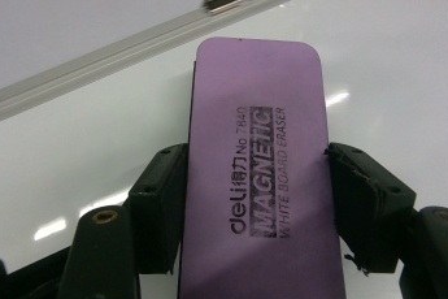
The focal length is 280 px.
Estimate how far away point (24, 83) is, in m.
0.149
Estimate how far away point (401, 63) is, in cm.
14.6
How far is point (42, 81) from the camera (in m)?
0.148
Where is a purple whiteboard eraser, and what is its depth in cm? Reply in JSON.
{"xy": [262, 261], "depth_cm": 7.9}
